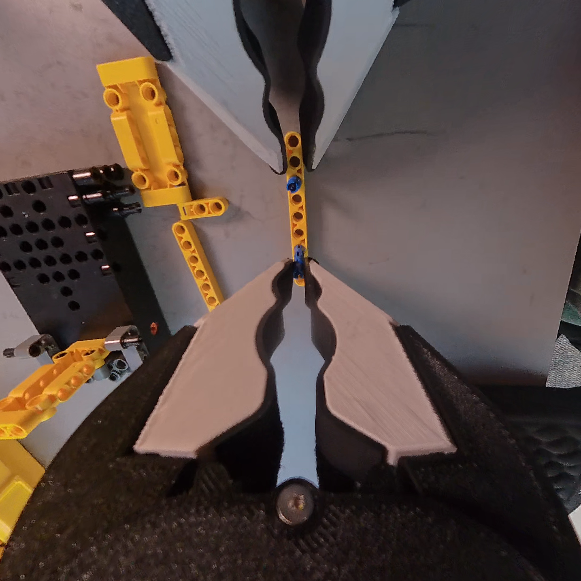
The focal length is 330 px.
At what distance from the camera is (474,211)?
0.152 meters

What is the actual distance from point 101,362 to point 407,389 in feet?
0.499

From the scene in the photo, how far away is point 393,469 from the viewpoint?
2.36 inches

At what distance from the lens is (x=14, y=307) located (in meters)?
0.204

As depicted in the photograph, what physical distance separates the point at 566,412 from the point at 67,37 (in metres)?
0.307

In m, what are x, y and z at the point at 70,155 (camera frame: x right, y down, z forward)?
(-0.103, -0.064, 0.161)

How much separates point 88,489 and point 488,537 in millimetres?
66

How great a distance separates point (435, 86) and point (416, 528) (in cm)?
15.2

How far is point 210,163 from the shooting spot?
156 millimetres

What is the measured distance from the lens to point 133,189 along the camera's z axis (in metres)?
0.153

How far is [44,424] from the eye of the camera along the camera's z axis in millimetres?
250

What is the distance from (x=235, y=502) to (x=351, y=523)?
1.9 cm

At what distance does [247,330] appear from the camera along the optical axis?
96 mm

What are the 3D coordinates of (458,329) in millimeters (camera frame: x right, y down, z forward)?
(97, 22, 181)

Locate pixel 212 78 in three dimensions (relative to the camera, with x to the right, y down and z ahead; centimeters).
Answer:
(-2.1, -6.0, 9.5)

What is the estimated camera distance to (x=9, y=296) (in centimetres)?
20.1

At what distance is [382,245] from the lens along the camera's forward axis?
6.46 inches

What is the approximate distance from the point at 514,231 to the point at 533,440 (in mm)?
127
